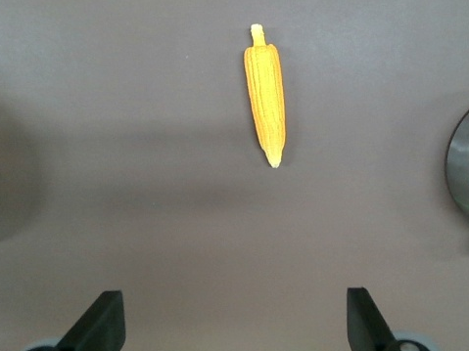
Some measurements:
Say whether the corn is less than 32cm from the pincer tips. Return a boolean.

false

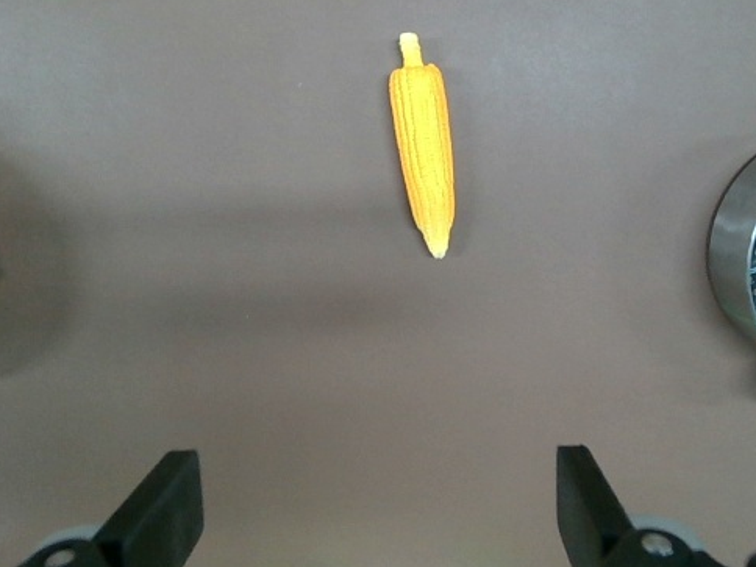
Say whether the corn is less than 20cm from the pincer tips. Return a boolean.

false

